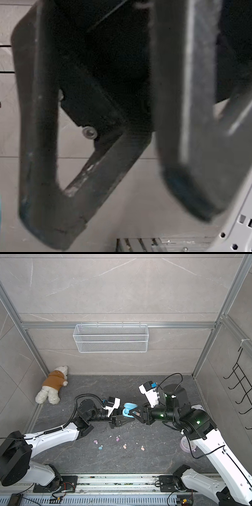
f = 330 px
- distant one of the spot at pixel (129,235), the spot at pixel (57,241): the spot at pixel (129,235)
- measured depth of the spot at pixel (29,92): 10 centimeters
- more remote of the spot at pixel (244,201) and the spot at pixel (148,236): the spot at pixel (148,236)
